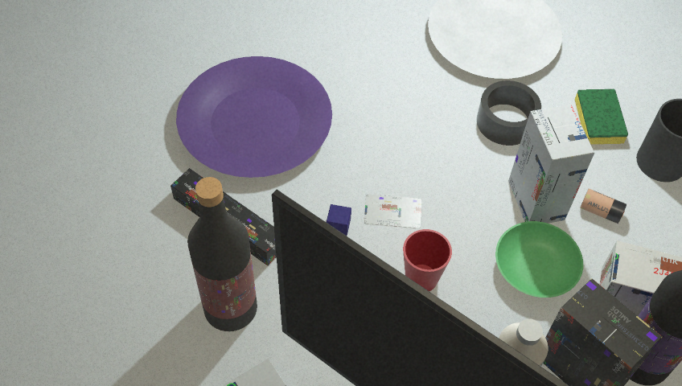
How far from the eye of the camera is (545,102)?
1.47 m

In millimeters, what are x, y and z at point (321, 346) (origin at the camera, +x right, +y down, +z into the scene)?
(-24, 187, 1059)

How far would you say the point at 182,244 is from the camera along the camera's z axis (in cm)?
129.4

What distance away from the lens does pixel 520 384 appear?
0.79 meters

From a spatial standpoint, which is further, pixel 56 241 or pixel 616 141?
pixel 616 141

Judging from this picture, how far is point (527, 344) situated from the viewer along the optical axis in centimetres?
106.7

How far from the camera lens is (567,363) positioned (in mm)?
1148

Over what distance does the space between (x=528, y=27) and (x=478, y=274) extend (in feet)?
1.70

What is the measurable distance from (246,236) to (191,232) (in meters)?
0.07

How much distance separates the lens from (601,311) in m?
1.08

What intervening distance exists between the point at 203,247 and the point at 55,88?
564 mm

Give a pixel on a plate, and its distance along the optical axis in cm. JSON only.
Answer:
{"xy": [254, 117], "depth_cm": 142.8}

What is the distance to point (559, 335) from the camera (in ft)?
3.69

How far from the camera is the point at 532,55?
4.960ft

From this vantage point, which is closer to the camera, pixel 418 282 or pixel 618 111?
pixel 418 282

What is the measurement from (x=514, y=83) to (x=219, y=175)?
19.70 inches

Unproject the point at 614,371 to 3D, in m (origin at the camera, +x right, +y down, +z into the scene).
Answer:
(0.337, 0.220, 1.071)

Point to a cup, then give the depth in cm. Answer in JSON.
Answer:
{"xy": [426, 256], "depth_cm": 126.5}

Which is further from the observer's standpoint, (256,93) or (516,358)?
(256,93)
